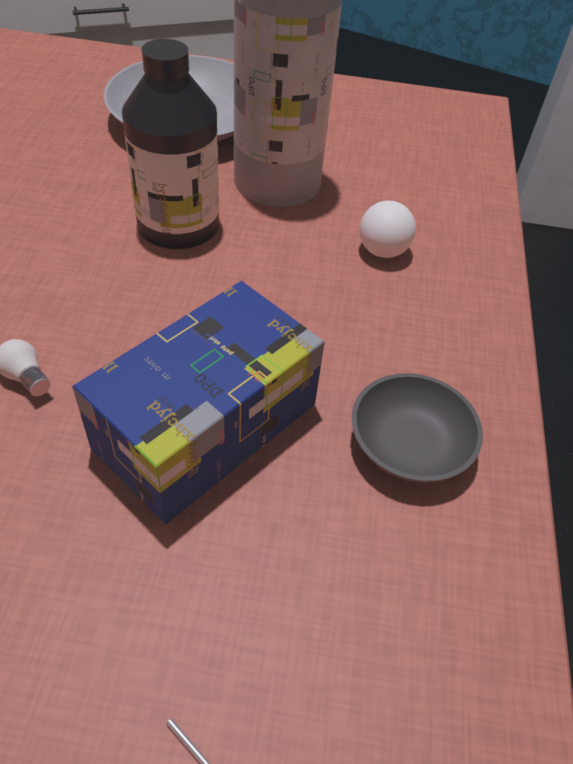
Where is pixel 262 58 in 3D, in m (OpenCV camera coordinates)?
(-0.017, -0.227, 0.471)

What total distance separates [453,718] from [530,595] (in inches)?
3.16

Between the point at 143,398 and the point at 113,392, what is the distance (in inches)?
0.65

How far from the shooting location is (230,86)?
0.659 meters

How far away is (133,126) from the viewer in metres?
0.450

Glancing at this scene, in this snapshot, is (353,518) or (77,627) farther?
(353,518)

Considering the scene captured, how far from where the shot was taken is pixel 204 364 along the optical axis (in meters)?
0.368

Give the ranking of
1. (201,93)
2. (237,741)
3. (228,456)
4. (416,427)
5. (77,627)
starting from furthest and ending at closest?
(201,93)
(416,427)
(228,456)
(77,627)
(237,741)

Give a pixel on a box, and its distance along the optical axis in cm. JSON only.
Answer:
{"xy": [200, 397], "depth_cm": 35.4}

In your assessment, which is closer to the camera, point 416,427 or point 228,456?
point 228,456

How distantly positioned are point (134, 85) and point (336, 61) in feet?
7.583

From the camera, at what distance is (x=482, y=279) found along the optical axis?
0.520 m

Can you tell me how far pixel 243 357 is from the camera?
37.3 centimetres

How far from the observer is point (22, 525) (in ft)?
1.204

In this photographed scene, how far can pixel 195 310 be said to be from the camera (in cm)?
39.4

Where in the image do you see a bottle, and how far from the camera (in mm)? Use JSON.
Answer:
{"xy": [172, 150], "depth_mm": 454}

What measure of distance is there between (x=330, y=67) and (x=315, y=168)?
0.081 meters

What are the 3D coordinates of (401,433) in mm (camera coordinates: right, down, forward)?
(71, 32, 417)

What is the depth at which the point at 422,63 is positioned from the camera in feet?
8.958
